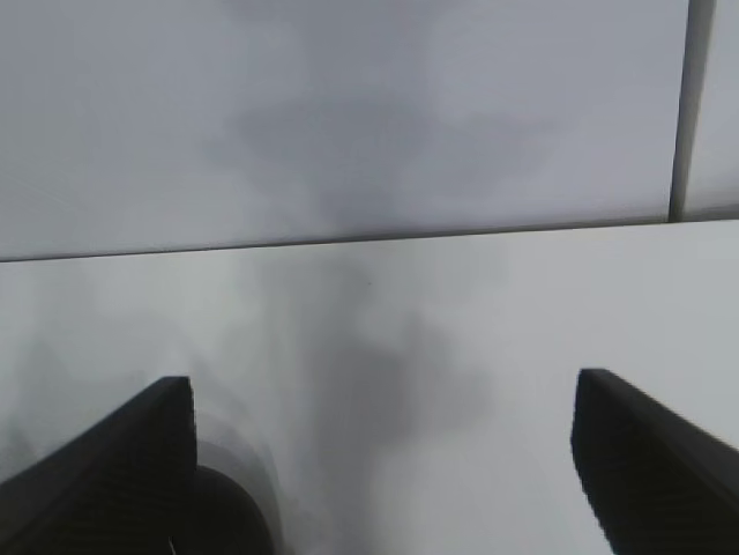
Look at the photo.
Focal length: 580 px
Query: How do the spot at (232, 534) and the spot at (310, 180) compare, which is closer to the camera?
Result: spot at (232, 534)
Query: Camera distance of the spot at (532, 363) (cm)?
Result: 37.3
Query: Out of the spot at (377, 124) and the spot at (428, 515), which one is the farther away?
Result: spot at (377, 124)
